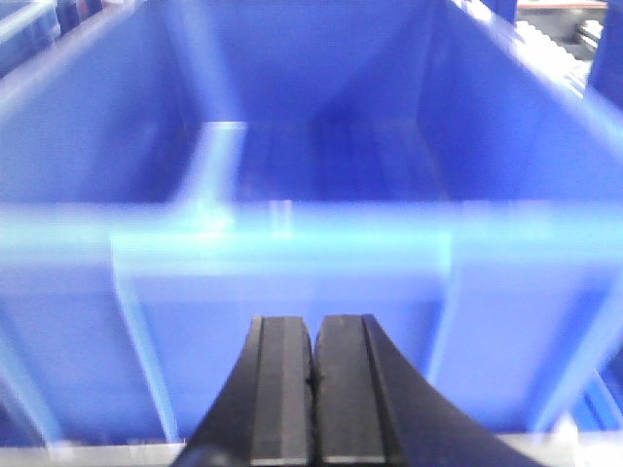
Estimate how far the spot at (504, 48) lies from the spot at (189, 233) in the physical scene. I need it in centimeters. 29.8 cm
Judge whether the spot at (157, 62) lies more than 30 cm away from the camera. yes
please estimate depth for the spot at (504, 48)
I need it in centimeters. 37.2 cm
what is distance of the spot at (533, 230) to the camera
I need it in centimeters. 19.7 cm
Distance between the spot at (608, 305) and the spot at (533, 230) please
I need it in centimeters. 5.7 cm
